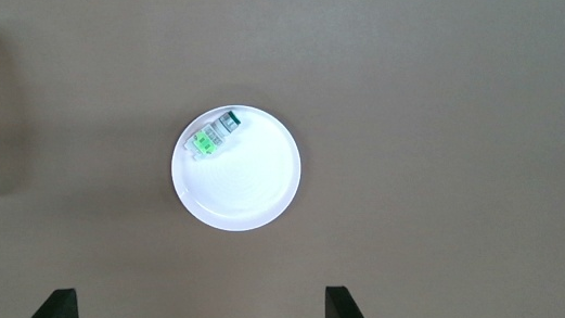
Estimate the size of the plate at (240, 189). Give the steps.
Real span ≈ 18.4 cm
Edge pixels: (171, 168), (299, 168)
Span in the image = 299 - 171 = 128 px
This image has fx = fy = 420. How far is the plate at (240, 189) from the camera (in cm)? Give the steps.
Depth = focal length · real span / span in the image = 420 · 18.4 / 128 = 60.4 cm
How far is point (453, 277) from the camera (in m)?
0.641
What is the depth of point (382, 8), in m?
0.572
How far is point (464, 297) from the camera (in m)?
0.647
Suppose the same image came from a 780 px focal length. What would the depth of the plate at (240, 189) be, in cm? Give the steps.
Depth = focal length · real span / span in the image = 780 · 18.4 / 128 = 112.1 cm
